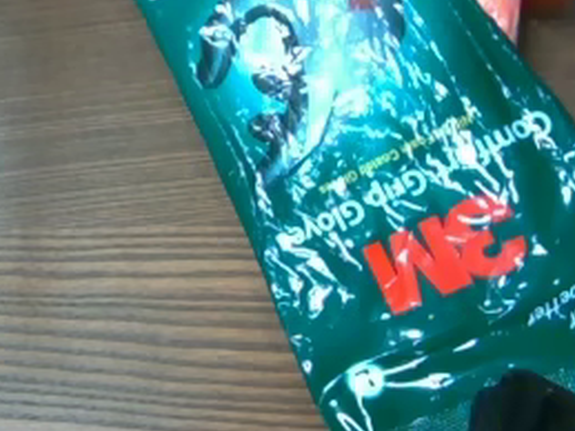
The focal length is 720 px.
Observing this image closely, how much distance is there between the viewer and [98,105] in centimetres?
33.1

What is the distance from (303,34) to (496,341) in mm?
140

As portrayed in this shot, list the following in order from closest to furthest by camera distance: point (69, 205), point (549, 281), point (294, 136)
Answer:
point (549, 281) → point (294, 136) → point (69, 205)

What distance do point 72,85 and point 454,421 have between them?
0.712 ft

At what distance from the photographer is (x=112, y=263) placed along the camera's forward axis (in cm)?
32.6

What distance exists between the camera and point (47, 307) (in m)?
0.324

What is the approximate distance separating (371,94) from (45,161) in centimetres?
15.2

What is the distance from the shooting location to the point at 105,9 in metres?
0.334

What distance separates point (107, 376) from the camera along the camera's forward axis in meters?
0.323

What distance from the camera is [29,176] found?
327mm

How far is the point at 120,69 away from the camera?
332mm

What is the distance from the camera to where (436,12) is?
290 mm

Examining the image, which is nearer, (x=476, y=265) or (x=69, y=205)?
(x=476, y=265)

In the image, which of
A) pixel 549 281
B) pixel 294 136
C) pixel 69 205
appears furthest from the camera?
pixel 69 205

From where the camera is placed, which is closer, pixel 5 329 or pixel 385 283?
pixel 385 283

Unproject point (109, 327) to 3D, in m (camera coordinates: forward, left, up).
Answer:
(0.325, 0.081, -0.051)

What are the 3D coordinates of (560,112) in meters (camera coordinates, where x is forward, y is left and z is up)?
(0.285, -0.098, 0.039)

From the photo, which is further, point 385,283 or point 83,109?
point 83,109

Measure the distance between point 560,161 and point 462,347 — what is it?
3.06 inches

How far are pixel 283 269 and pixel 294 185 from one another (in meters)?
0.036

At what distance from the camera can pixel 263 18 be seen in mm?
305

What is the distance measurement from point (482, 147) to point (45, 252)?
0.193m

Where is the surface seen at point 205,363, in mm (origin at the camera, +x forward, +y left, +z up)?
(326, 38, -65)
